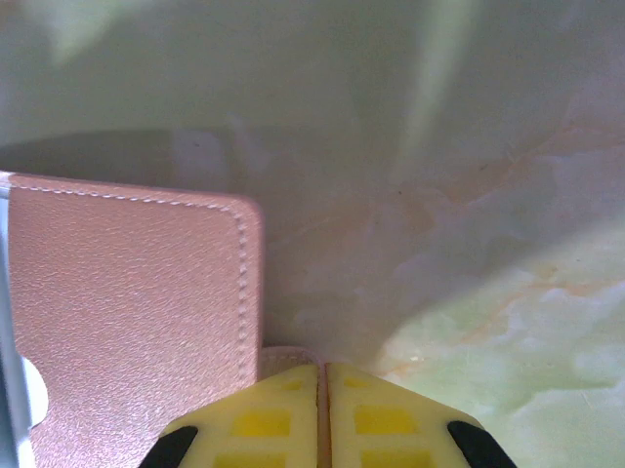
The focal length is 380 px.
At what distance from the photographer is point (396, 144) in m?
0.09

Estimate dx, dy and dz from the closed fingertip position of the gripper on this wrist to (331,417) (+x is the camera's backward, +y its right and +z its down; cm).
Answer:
(2.7, 0.1, -0.5)

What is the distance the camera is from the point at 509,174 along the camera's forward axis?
3.40 inches

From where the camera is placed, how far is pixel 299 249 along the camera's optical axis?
94 mm

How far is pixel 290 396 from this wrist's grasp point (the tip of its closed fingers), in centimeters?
2.0

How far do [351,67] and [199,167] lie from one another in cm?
4.2

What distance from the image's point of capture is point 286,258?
0.10 metres

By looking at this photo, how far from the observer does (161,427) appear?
0.09m

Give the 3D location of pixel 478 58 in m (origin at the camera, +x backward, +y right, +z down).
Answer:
(-0.081, 0.035, -0.038)

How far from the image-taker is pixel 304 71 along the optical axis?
0.09 meters

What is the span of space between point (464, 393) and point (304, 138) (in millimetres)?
78

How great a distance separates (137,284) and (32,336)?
2.8cm

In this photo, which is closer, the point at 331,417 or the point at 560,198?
the point at 331,417

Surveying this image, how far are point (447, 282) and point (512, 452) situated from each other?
54 millimetres

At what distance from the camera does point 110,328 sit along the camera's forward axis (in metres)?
0.09

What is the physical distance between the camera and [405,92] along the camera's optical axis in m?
0.08

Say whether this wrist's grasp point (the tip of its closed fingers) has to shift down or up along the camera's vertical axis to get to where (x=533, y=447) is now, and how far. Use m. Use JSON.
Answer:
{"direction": "down", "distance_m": 0.022}

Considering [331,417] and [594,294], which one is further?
[594,294]

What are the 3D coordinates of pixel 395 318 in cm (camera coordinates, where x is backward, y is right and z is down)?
(-9.7, 2.0, 2.1)

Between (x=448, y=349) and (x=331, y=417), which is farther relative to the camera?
(x=448, y=349)

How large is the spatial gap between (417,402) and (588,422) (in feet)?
0.21

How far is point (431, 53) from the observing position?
82 millimetres

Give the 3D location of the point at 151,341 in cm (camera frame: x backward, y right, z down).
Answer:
(-8.9, -3.8, 2.5)

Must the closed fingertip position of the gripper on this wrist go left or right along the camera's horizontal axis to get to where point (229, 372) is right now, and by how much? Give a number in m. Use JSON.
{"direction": "left", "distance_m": 0.022}
